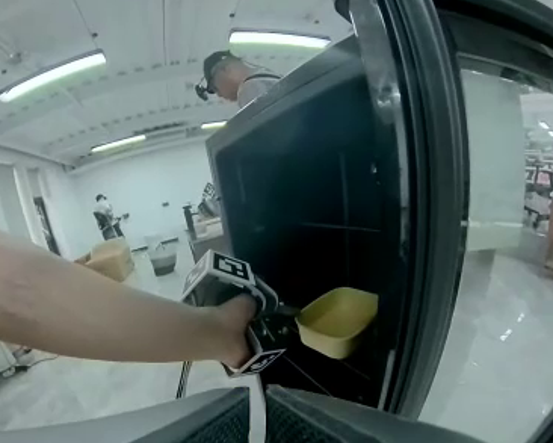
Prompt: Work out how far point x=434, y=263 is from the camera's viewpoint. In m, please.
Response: 0.093 m from the camera.

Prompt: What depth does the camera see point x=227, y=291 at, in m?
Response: It's roughly 0.277 m from the lens.

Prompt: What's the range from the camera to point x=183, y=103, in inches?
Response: The depth is 158.9 in.

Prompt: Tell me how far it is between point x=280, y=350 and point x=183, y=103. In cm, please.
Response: Best guess: 481.8 cm.

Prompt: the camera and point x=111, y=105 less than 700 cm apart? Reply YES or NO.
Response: YES

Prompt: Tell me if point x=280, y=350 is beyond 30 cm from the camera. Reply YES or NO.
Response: NO

